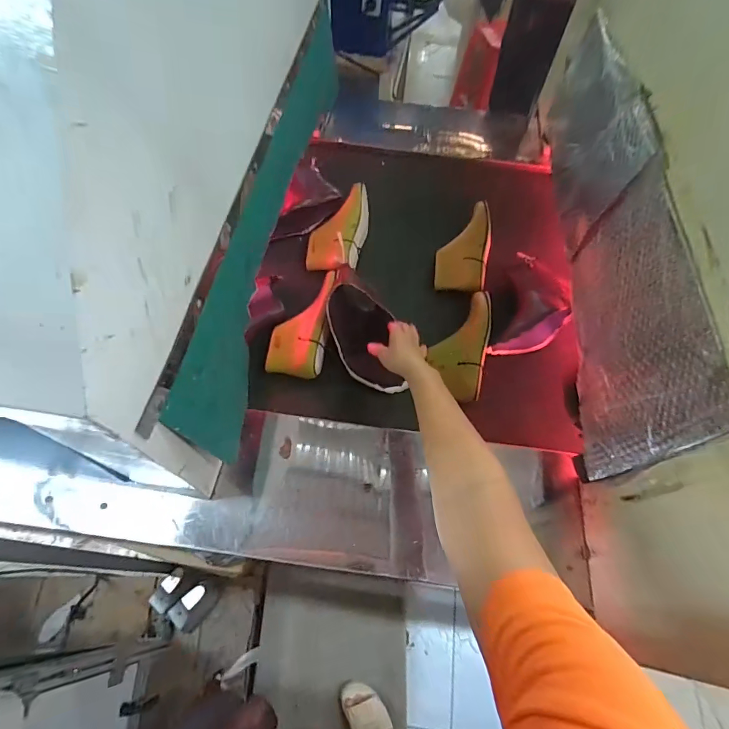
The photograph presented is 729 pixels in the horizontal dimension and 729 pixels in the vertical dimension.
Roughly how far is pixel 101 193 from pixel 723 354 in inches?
23.91

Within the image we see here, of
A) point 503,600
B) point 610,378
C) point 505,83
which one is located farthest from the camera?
point 505,83

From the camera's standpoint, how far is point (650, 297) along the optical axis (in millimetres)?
556

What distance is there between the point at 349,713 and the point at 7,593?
0.94 meters

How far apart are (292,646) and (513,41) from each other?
2.12 metres

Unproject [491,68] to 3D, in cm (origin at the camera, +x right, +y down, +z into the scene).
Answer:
(60.0, -140.0, 198.3)

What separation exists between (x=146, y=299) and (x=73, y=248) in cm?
9.9

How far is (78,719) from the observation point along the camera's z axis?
74.5 centimetres

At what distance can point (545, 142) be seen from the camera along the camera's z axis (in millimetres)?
1067

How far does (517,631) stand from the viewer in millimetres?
267

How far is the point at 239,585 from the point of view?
115.8 cm

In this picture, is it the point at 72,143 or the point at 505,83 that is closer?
the point at 72,143

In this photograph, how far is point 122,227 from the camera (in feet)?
1.19

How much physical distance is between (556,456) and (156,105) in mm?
736

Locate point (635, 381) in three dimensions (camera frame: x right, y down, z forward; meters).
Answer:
(0.361, 0.023, 0.558)

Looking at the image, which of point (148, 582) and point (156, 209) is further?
point (148, 582)

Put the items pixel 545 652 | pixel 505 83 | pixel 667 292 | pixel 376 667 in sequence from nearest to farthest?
pixel 545 652
pixel 667 292
pixel 376 667
pixel 505 83

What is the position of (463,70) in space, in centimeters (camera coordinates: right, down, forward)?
(55.4, -164.3, 234.8)

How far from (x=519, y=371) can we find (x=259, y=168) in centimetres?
64.9

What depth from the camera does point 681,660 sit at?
474mm

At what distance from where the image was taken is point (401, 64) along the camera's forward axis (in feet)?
5.32

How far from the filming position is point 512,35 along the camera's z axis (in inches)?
60.11

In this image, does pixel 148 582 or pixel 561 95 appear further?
pixel 148 582
